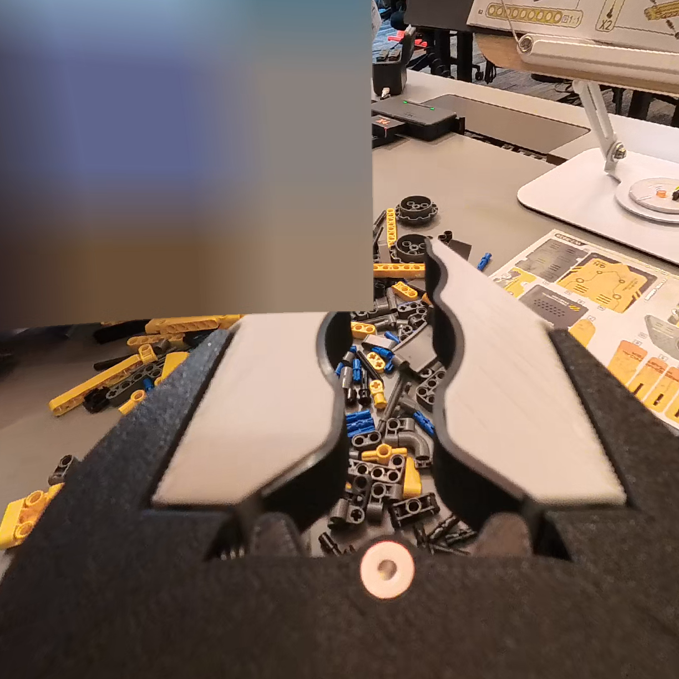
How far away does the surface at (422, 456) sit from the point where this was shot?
23.0 centimeters
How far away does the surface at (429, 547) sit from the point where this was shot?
20.3 centimeters
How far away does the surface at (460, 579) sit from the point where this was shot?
5.3 centimeters
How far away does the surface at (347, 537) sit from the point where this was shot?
21.7 centimeters
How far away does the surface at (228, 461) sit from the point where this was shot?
7.4 centimeters
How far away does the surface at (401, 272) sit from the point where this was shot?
33.1 centimeters
